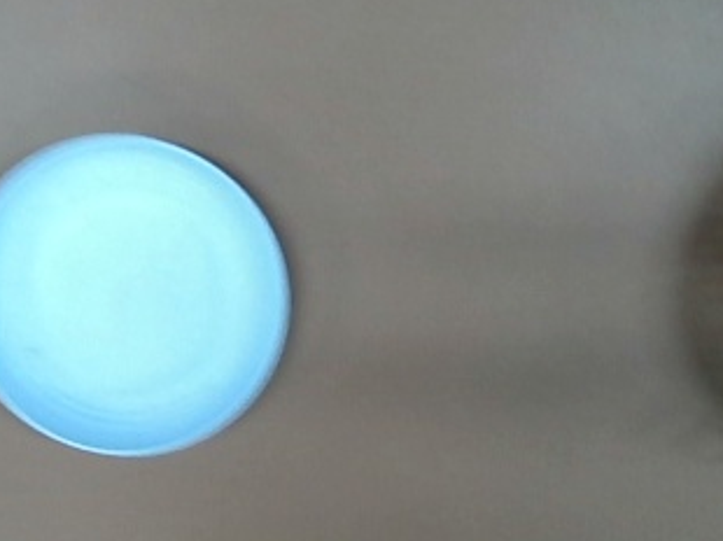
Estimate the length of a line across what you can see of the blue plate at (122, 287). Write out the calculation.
True span ≈ 20.1 cm
Edges: (122, 136), (122, 455)
Span in pixels = 455 - 136 = 319 px
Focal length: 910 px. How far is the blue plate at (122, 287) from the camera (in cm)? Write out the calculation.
Distance = focal length * true span / span in pixels = 910 * 20.1 / 319 = 57.3 cm
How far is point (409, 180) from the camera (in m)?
0.57
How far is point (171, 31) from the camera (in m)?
0.55
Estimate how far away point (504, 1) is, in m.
0.55
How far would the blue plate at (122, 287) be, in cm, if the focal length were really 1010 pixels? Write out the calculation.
Distance = focal length * true span / span in pixels = 1010 * 20.1 / 319 = 63.6 cm
